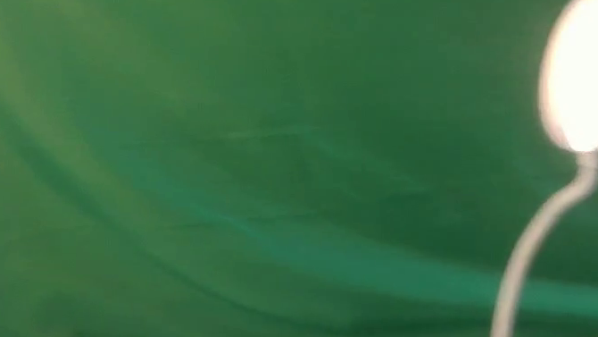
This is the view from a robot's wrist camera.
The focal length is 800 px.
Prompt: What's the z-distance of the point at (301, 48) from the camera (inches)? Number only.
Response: 24.0

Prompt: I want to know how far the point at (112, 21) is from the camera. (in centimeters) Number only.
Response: 60.2

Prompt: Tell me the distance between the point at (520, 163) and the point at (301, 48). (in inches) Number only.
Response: 7.8

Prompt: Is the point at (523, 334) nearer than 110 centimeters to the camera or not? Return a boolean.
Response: True

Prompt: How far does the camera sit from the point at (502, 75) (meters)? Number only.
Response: 0.621

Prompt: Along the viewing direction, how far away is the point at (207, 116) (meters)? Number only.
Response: 0.622

